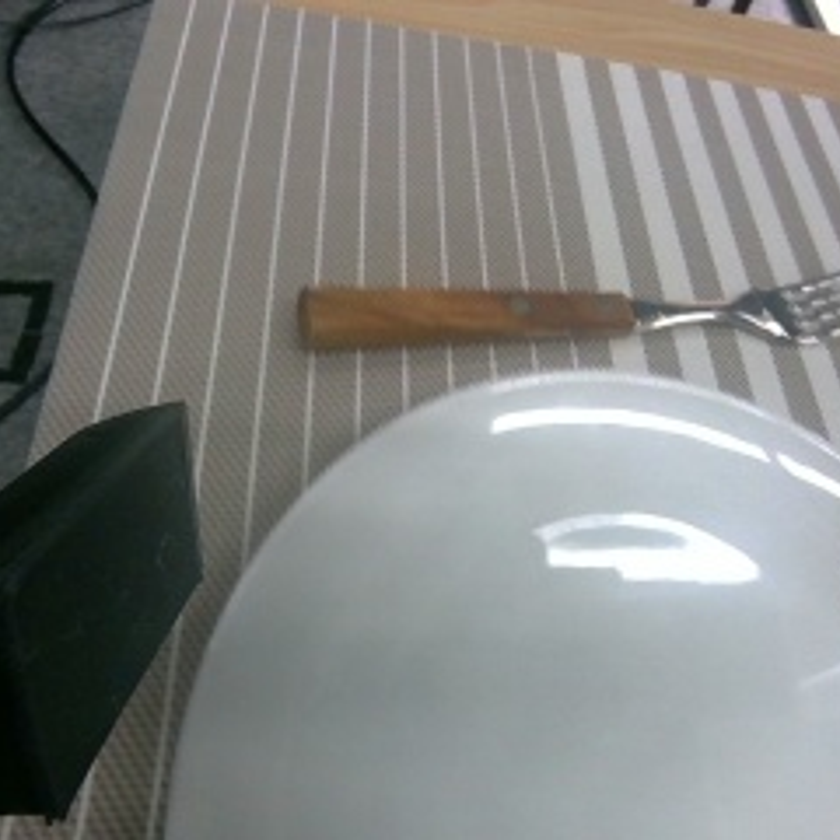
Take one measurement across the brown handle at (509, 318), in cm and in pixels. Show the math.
True size ≈ 9.7 cm
Endpoints: (302, 318), (631, 318)
Apparent size = 631 − 302 = 329 px
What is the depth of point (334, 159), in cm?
24.9
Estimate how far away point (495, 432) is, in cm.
18.8
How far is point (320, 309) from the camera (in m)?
0.20
